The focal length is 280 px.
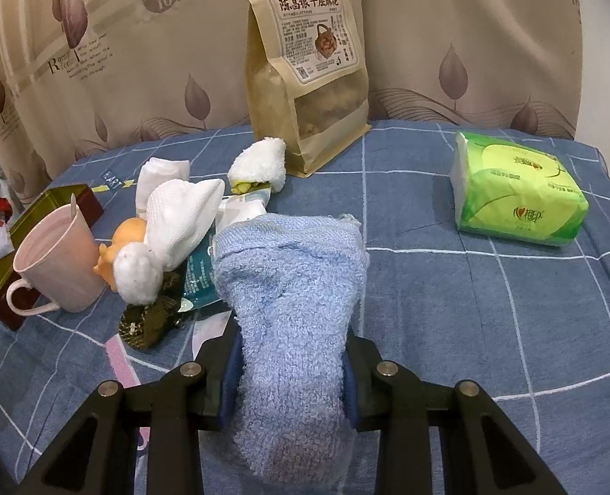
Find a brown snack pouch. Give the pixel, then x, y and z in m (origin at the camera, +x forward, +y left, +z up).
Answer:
(308, 70), at (0.262, -0.006, 0.191)

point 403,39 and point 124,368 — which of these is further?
point 403,39

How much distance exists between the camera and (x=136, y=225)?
0.762 ft

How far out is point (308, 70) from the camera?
262mm

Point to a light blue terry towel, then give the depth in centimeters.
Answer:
(289, 299), 10.3 centimeters

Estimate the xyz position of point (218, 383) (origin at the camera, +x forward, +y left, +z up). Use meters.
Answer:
(0.072, 0.025, -0.039)

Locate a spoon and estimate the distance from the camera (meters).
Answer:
(73, 205), 0.194 meters

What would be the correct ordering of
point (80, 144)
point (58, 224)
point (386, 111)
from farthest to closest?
1. point (80, 144)
2. point (386, 111)
3. point (58, 224)

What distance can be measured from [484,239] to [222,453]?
0.829 ft

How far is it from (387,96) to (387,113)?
3.0 centimetres

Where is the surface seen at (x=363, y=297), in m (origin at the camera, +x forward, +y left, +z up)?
(0.199, -0.043, -0.036)

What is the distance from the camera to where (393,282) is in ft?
0.67

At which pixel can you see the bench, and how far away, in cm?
(495, 299), 17.9 cm

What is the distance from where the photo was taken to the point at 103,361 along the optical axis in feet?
0.57

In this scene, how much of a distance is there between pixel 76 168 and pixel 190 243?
59.1 centimetres

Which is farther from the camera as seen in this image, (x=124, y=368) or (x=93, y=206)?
(x=93, y=206)

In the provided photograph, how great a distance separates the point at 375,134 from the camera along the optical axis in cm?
37.7

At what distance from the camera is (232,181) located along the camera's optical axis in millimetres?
277

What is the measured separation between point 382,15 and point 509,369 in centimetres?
43.9

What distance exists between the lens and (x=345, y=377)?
8.5 centimetres

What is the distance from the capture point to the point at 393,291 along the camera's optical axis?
7.84 inches
